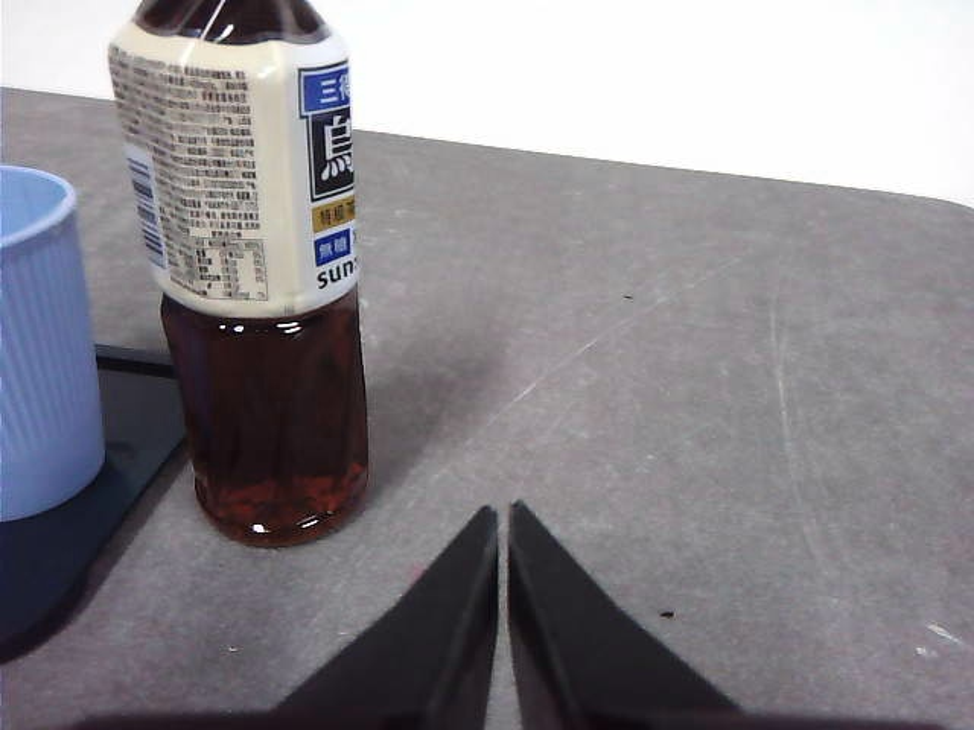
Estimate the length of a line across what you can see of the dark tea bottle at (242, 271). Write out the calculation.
Actual size ≈ 5.7 cm
Opposite edges: (154, 276), (356, 265)
Size in the image = √((356 - 154)² + (276 - 265)²) = 202 px
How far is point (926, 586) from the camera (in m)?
0.266
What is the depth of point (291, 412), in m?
0.220
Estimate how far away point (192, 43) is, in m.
0.161
